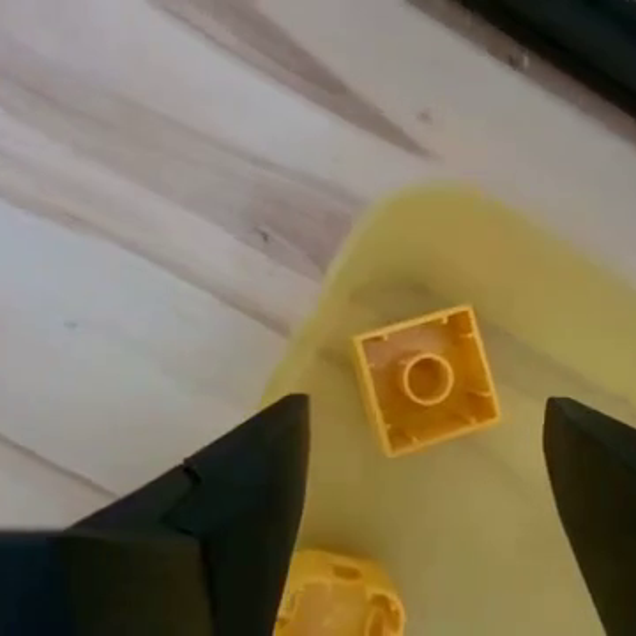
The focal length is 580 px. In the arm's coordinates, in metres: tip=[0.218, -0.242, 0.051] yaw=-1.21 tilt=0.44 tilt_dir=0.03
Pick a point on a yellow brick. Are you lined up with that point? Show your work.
Yellow brick: at (424, 382)
Where the gripper would land: (389, 400)
Gap right in the image ~ 0.009 m
Gap up in the image ~ 0.005 m
Image right, in the arm's axes = (cos(yaw), sin(yaw)) = (cos(-1.21), sin(-1.21)) = (0.353, -0.936)
Image up, in the arm's axes = (-sin(yaw), cos(yaw)) = (0.936, 0.353)
Move = gap right * image right + gap up * image up = 0.009 * (0.353, -0.936) + 0.005 * (0.936, 0.353) = (0.008, -0.007) m
Goal = tip + move = (0.218, -0.242) + (0.008, -0.007) = (0.226, -0.249) m
Length of the move = sqrt(0.008**2 + (-0.007)**2) = 0.011 m
Lined up (within 0.02 m)? 0.011 < 0.02, so yes
